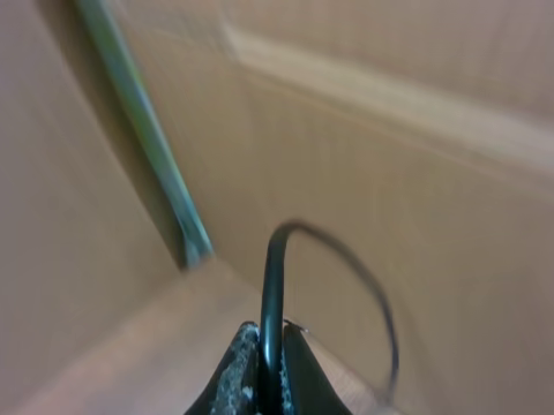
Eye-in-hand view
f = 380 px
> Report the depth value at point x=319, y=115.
Roughly 0.248 meters
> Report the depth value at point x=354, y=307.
Roughly 0.388 meters
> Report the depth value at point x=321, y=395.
Roughly 0.060 meters
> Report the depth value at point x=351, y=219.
Roughly 0.295 meters
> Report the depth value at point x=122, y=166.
Roughly 0.501 meters
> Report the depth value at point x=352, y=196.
Roughly 0.275 meters
